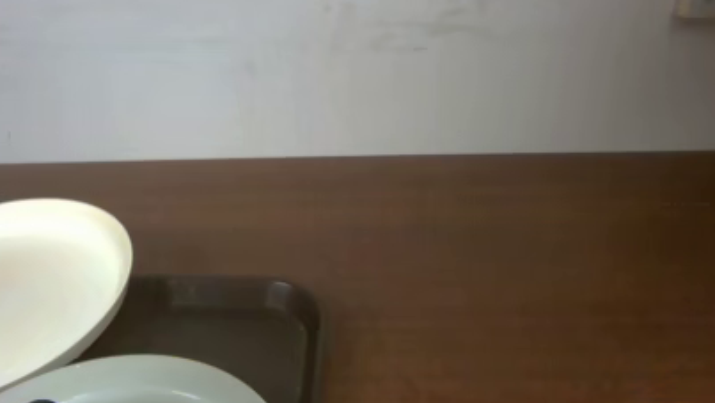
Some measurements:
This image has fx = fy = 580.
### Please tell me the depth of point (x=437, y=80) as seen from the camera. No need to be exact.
Somewhere near 59 centimetres.

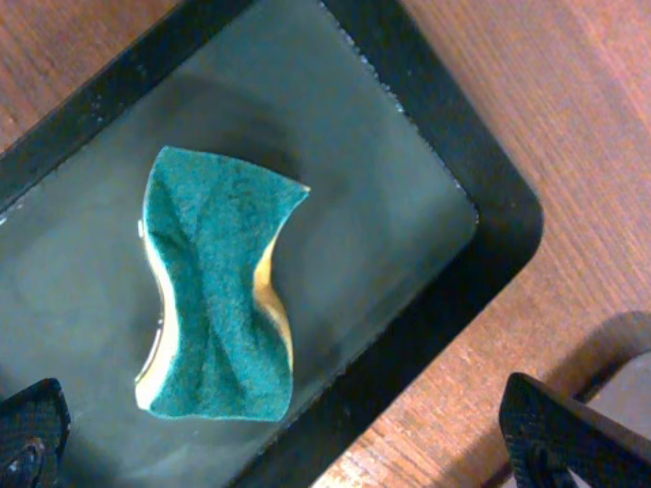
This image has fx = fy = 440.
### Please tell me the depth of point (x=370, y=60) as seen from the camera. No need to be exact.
Somewhere near 23 centimetres.

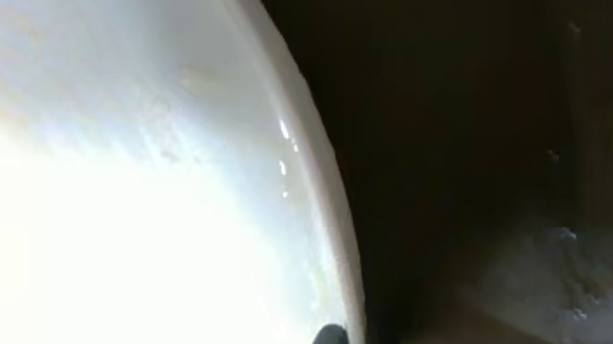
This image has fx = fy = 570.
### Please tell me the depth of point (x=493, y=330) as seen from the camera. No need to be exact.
Somewhere near 9 centimetres.

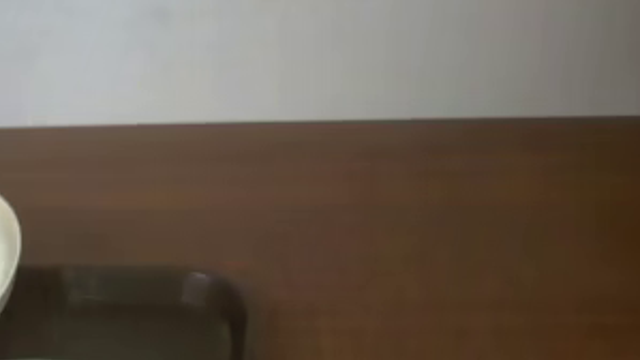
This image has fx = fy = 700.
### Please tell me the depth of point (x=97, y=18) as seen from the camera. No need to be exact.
Somewhere near 57 centimetres.

